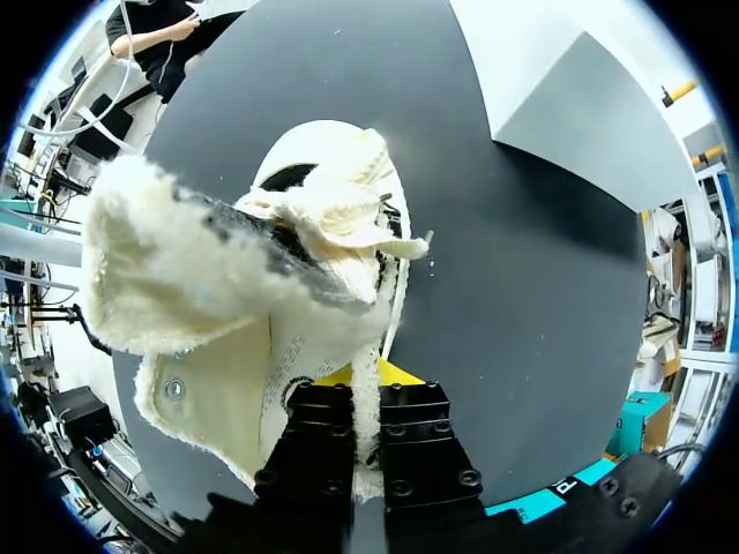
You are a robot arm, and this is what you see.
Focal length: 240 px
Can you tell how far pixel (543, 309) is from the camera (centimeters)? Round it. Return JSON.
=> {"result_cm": 16}
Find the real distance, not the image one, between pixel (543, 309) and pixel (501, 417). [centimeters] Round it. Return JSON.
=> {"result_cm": 10}
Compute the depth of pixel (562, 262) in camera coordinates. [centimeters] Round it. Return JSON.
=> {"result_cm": 17}
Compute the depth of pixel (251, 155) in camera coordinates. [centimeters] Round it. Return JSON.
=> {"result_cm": 16}
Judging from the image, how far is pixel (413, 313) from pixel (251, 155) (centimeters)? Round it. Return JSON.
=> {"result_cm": 17}
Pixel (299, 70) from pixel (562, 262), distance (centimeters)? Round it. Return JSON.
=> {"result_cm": 31}
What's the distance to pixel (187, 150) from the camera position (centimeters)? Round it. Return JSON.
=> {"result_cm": 16}
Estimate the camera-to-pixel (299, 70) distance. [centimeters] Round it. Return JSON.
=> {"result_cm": 17}
